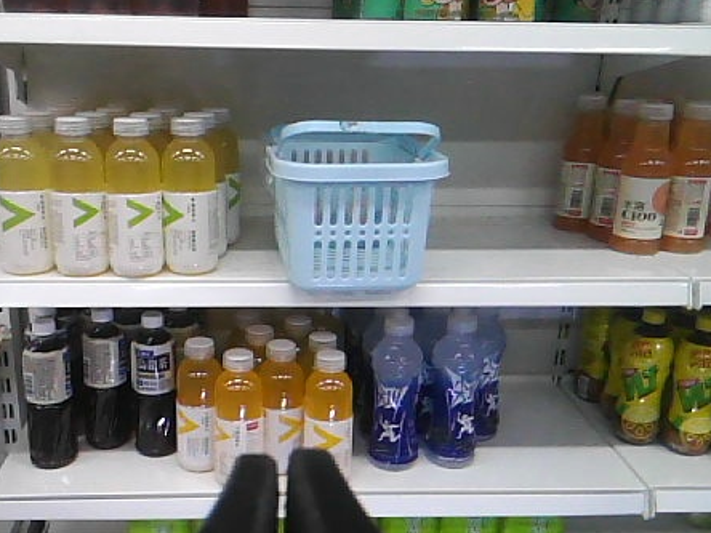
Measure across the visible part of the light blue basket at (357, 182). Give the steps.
Actual span ≈ 19.2 cm
Edge pixels: (357, 122), (357, 293)
Apparent span = 293 − 122 = 171 px
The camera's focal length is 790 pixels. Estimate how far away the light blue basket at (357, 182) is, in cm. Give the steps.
Depth = focal length × actual span / apparent span = 790 × 19.2 / 171 = 88.7 cm
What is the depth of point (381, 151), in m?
0.967
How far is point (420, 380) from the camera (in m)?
1.092
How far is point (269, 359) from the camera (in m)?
1.056
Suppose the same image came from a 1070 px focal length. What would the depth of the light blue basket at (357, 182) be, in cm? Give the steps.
Depth = focal length × actual span / apparent span = 1070 × 19.2 / 171 = 120.1 cm
